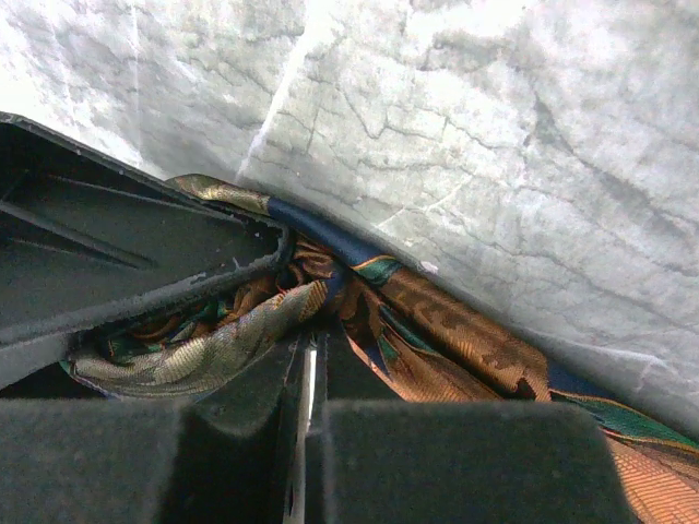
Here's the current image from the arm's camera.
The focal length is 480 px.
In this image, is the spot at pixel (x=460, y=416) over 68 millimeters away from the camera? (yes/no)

No.

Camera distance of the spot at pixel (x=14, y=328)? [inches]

3.9

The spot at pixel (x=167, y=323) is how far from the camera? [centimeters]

12.3

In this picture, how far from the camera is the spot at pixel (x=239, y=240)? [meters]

0.128

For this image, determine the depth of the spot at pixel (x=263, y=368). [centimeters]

9.5

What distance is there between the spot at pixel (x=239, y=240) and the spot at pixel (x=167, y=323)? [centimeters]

2.9

